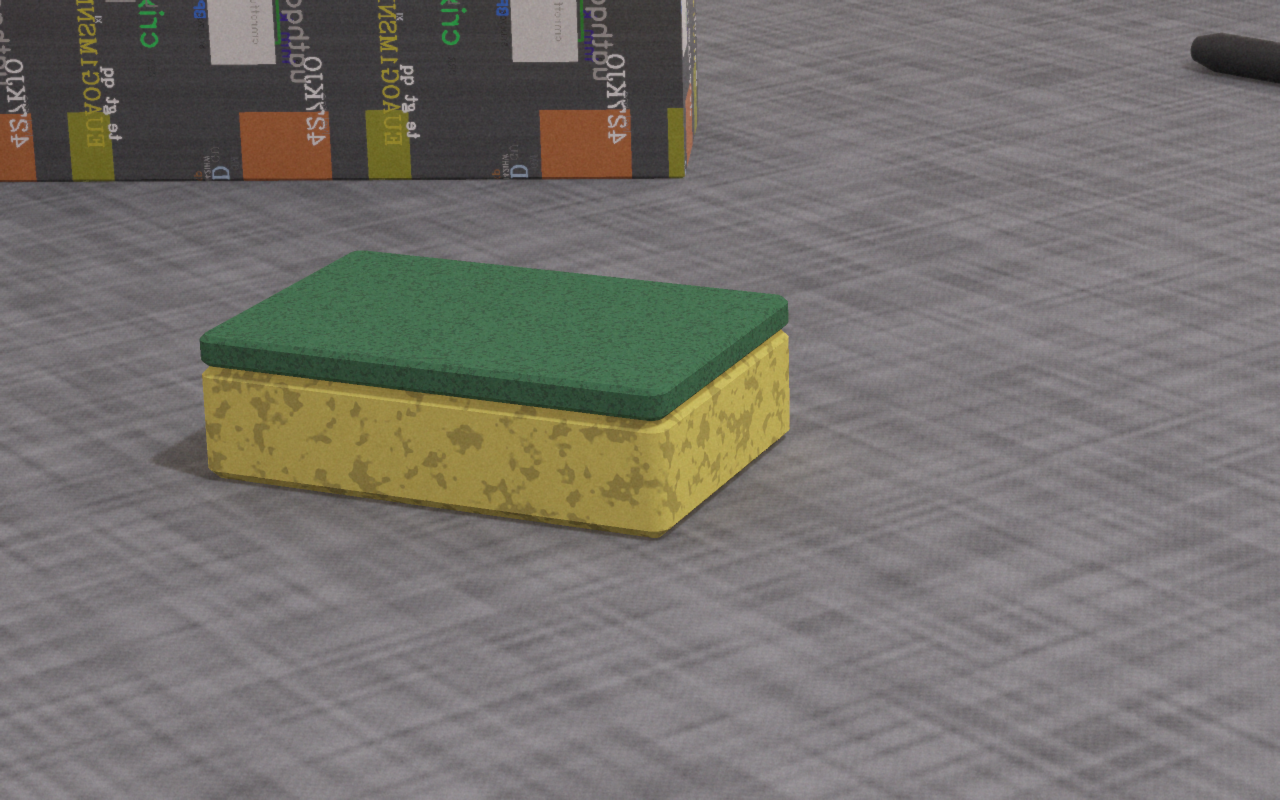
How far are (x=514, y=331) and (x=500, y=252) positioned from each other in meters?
0.15

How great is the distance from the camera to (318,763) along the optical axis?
53.9cm

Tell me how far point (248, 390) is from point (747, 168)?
0.24 metres

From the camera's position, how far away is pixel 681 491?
629 mm

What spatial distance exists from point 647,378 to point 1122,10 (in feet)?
1.45

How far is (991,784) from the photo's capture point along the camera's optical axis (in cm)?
52.6

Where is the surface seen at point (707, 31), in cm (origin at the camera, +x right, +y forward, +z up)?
(2.0, 101.6, 10.8)

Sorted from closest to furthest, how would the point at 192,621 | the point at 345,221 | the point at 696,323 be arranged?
the point at 192,621, the point at 696,323, the point at 345,221

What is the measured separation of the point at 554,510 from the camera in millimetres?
632

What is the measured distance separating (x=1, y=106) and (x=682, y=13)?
6.76 inches

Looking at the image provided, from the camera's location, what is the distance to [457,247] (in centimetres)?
80.8

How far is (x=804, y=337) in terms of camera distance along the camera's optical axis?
29.01 inches

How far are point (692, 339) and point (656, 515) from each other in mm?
38

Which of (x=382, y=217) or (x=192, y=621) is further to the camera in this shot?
(x=382, y=217)

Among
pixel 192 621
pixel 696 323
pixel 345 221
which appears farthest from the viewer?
pixel 345 221

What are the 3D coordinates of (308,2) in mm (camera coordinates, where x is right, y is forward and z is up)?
(-81, 853, 97)

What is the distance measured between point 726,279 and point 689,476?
153 mm

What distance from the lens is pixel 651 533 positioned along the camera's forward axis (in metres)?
0.63

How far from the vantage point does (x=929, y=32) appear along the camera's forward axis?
3.303 ft

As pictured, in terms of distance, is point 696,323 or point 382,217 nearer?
point 696,323

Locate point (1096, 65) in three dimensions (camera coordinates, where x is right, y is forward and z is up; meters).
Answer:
(0.126, 0.963, 0.093)

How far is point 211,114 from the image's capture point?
0.86 meters
